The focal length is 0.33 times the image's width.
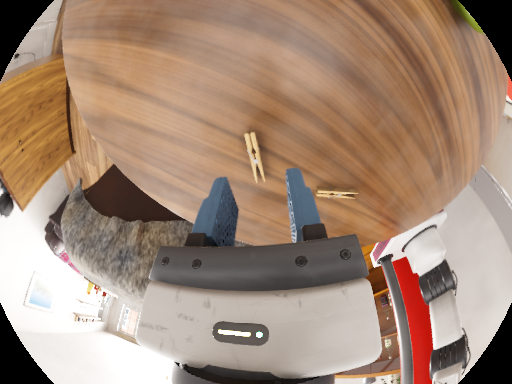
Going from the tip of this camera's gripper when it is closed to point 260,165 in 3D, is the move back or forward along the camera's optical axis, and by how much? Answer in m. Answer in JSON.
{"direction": "forward", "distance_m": 0.077}

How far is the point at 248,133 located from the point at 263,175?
0.06 metres

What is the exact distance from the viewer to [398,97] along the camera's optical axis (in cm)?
13.5

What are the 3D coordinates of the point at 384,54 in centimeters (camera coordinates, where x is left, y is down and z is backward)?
(-14.7, -15.7, -10.4)

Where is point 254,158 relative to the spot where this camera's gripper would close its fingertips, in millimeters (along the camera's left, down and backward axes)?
(5, -40, -71)

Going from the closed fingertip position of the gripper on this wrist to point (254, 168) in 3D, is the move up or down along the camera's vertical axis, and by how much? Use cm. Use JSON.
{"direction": "up", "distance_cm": 2.9}

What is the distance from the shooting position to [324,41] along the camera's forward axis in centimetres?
11.1

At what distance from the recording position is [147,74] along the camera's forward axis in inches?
5.27

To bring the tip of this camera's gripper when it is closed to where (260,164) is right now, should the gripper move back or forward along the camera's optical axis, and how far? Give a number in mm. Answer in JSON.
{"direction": "forward", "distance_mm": 76}

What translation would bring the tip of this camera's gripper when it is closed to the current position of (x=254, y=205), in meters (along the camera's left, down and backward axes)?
(0.005, 0.022, -0.140)

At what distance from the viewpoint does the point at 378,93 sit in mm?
139

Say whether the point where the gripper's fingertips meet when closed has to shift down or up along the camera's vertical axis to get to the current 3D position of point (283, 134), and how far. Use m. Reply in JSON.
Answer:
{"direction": "up", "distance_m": 0.068}

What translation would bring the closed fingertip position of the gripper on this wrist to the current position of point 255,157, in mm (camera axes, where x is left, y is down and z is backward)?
(4, -42, -74)

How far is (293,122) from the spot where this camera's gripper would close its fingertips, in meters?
0.10

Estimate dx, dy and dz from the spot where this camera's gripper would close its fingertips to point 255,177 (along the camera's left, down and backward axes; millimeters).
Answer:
(4, -19, -90)

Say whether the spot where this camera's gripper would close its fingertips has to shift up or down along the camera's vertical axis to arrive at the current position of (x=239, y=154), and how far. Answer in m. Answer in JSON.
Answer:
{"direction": "up", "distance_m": 0.047}

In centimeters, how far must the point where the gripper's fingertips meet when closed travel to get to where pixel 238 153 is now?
9.5

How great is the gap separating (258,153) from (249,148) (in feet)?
0.04

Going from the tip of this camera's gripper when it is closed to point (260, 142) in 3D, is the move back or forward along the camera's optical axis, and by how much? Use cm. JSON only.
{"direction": "forward", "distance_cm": 6.6}
